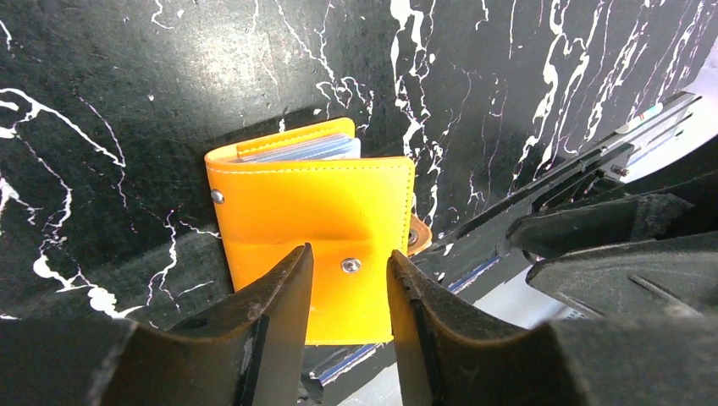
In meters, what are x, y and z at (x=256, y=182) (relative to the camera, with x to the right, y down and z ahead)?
(-0.038, -0.010, 0.145)

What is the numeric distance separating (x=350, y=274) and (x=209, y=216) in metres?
0.068

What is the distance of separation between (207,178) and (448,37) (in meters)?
0.141

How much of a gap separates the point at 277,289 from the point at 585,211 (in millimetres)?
146

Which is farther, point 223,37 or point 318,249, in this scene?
point 318,249

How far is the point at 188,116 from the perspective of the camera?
135mm

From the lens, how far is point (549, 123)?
1.003ft

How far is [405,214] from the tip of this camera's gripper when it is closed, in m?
0.031

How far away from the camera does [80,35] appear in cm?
10.6

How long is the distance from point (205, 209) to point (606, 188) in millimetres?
427

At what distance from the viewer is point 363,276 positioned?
171mm

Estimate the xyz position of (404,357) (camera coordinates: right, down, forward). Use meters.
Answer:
(0.013, 0.039, 0.093)

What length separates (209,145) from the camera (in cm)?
14.5

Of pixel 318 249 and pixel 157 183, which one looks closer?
pixel 157 183

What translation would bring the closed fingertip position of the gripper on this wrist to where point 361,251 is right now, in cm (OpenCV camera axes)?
(0.6, 0.2, 1.4)

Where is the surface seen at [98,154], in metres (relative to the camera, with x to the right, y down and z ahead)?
(-0.086, -0.018, 0.123)

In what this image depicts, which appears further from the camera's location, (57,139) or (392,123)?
(392,123)

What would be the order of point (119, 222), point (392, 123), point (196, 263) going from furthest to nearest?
point (392, 123), point (196, 263), point (119, 222)

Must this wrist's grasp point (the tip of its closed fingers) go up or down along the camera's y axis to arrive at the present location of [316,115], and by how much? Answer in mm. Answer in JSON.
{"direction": "up", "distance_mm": 59}

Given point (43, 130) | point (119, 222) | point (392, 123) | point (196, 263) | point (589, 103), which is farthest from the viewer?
point (589, 103)

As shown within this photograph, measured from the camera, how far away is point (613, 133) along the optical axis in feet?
1.336

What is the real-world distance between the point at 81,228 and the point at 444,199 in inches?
8.40

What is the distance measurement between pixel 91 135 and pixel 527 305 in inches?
21.47

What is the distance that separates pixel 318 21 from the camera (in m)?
0.147

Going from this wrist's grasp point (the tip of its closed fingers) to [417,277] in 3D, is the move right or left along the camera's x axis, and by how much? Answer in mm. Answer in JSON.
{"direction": "right", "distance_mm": 21}

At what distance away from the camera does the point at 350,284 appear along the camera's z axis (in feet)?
0.565

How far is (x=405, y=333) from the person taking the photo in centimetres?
9.0
